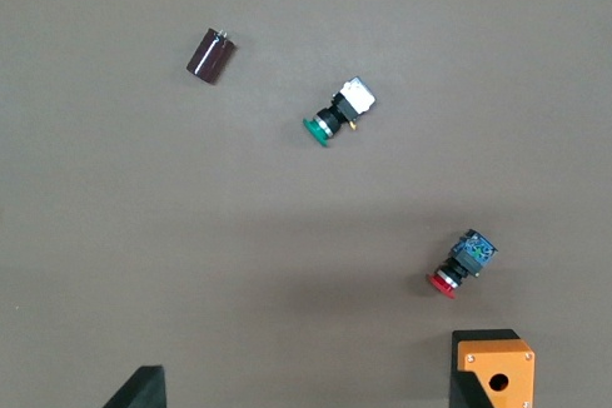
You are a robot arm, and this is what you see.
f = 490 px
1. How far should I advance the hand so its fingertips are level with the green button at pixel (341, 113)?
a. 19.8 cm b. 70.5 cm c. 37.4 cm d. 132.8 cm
c
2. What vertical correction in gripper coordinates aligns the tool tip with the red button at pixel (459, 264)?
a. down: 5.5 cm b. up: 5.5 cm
a
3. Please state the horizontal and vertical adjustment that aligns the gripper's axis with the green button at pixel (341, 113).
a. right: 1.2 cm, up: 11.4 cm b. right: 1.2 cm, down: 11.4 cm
a
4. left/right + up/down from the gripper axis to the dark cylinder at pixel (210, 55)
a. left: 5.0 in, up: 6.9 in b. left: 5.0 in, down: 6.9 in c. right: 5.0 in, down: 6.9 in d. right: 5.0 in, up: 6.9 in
a
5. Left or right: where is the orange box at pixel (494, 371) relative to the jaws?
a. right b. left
a
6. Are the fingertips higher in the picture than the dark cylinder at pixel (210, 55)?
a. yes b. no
b
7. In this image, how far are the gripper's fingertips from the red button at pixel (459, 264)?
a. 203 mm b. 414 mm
b
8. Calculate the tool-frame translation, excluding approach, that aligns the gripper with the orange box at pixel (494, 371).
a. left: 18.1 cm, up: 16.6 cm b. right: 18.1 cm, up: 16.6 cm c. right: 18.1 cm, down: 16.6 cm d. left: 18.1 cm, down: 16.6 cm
c
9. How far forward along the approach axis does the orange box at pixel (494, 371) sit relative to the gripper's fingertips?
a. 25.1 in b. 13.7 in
b
